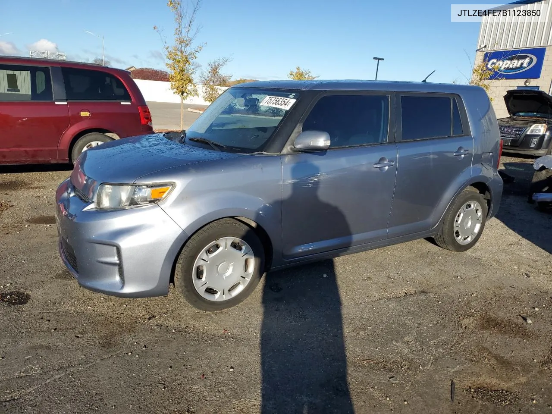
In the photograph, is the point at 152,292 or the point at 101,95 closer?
the point at 152,292

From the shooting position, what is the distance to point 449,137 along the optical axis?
4.43m

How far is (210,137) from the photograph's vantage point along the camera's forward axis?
383 centimetres

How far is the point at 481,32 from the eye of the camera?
24.8 meters

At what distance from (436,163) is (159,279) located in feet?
9.58

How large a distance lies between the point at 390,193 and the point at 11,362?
10.6 feet

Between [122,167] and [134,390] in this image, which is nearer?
[134,390]

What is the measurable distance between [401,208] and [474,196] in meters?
1.17

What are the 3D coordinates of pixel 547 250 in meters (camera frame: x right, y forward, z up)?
(3.37, 5.24, -0.54)

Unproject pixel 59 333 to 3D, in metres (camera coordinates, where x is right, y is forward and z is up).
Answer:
(-1.54, 2.99, -0.90)

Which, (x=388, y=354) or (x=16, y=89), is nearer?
(x=388, y=354)

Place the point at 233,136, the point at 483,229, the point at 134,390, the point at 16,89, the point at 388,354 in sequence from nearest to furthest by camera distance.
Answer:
the point at 134,390 < the point at 388,354 < the point at 233,136 < the point at 483,229 < the point at 16,89

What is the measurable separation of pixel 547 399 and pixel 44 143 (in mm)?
7223

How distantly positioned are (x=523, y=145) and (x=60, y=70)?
11017 mm

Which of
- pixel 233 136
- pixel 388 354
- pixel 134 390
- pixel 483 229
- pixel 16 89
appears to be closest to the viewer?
pixel 134 390

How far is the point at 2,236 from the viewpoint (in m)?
4.67

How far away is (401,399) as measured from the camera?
2.53m

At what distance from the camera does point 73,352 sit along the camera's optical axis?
2791mm

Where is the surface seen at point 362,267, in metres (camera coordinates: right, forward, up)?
(0.91, 4.39, -0.63)

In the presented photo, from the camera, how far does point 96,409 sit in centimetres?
231

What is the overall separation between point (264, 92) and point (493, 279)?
2.98 metres

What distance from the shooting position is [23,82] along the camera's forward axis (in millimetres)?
6793

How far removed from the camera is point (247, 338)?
3.05 metres
